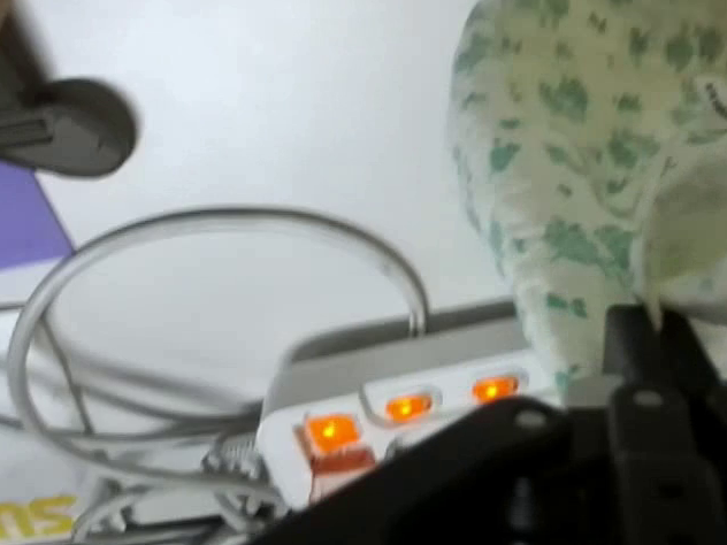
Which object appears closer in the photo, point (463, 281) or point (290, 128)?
point (290, 128)

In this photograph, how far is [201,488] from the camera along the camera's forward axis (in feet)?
1.562

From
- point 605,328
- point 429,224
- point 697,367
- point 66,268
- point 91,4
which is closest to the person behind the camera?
point 697,367

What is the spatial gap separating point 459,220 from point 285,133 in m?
0.089

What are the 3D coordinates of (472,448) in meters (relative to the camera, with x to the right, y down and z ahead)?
(0.015, 0.024, 0.112)

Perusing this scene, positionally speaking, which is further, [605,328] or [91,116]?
[91,116]

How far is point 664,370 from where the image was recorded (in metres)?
0.133

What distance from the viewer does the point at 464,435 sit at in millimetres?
115

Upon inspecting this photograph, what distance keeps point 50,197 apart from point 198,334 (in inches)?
3.77

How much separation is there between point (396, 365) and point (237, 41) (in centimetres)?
16.5

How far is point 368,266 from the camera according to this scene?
1.379 ft

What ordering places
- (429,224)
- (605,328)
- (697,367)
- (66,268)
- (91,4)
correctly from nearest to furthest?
(697,367) → (605,328) → (91,4) → (429,224) → (66,268)

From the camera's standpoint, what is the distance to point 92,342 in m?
0.461

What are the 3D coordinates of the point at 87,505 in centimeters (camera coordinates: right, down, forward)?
(-15.2, 13.1, 50.5)

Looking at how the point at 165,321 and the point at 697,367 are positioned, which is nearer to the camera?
the point at 697,367

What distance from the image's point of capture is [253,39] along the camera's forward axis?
0.367 m

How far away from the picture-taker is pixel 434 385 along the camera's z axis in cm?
40.4

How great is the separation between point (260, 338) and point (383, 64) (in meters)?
0.161

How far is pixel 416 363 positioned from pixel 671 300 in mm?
256

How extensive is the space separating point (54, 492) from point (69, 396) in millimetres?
64

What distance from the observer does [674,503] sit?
91 millimetres

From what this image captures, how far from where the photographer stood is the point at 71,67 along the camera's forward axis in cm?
38.1

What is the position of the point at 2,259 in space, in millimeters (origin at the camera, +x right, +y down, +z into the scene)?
(-170, -6, 437)
